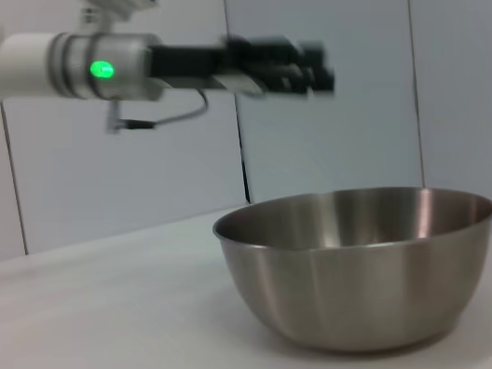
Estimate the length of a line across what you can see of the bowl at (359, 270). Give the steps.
Physical span ≈ 18.2 cm
Opposite edges: (234, 279), (484, 261)
Apparent span = √((484 - 234)² + (279 - 261)²) = 251 px
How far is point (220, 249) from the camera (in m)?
0.74
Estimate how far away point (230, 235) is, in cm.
49.8
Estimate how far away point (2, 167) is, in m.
0.81
